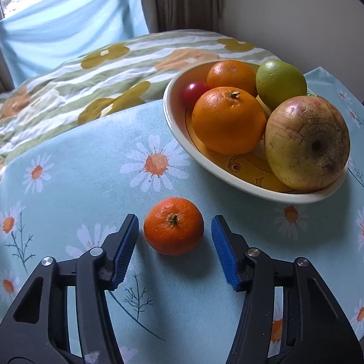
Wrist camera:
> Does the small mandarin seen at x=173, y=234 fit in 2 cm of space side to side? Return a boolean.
False
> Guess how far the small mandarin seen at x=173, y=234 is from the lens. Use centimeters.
It's roughly 9.7 cm from the lens.
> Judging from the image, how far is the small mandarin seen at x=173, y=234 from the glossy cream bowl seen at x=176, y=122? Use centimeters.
Somewhere around 8.5 cm.
